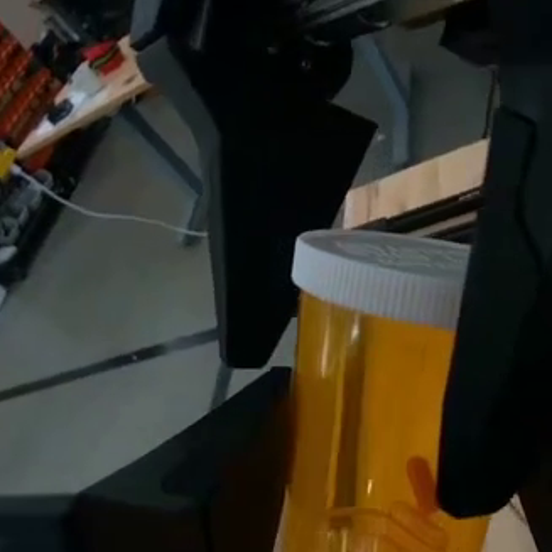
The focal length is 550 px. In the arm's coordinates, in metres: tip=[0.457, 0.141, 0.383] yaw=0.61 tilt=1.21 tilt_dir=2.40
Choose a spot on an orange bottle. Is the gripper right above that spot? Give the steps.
Orange bottle: pixel (377, 434)
Where the gripper would land: (405, 397)
Offset right in the image ≈ 0.003 m
Offset up in the image ≈ -0.019 m
Image right, in the arm's axes = (cos(yaw), sin(yaw)) = (cos(0.61), sin(0.61)) = (0.820, 0.573)
Image up, in the arm's axes = (-sin(yaw), cos(yaw)) = (-0.573, 0.820)
Move = offset right × image right + offset up × image up = 0.003 × (0.820, 0.573) + (-0.019) × (-0.573, 0.820) = (0.013, -0.014) m
Goal = tip + move = (0.457, 0.141) + (0.013, -0.014) = (0.470, 0.127) m
Distance to move = √(0.013² + (-0.014)²) = 0.019 m
Lined up (within 0.02 m)? 0.019 < 0.02, so yes
